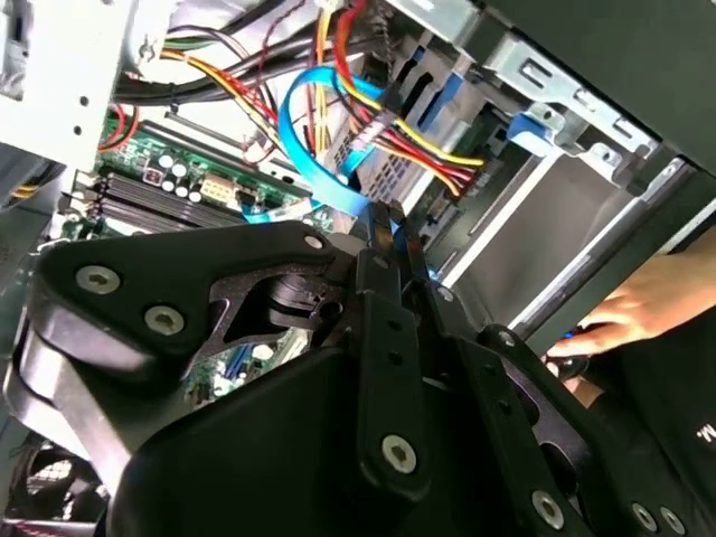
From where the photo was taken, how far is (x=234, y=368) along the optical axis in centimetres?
43.0

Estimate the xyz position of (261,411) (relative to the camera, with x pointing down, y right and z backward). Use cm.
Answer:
(2.3, -1.5, -6.9)

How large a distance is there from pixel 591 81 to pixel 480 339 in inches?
3.75

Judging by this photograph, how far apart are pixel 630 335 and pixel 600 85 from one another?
374 millimetres

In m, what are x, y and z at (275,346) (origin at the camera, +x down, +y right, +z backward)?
(0.076, -0.077, -0.421)

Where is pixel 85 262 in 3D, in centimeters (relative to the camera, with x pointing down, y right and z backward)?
(-0.1, -4.5, -7.2)

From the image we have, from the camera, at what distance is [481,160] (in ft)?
0.558

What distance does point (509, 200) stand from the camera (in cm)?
19.2

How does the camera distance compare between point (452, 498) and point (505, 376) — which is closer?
point (452, 498)

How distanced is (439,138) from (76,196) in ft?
0.788

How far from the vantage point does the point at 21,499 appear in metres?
0.296

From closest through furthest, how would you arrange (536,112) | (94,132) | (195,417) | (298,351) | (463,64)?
(195,417) < (94,132) < (536,112) < (463,64) < (298,351)

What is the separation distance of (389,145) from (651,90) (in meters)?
0.091

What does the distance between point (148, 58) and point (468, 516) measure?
0.241m

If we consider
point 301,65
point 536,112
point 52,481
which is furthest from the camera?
point 52,481

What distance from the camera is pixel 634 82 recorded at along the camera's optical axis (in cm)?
14.7

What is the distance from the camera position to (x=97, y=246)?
3.00 inches

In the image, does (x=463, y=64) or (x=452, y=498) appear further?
(x=463, y=64)

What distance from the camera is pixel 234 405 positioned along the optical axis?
6.8 cm

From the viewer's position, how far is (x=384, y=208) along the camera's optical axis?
16.0cm

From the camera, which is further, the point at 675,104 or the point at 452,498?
the point at 675,104

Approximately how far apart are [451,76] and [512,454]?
0.174m

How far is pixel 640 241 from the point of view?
19.1 cm
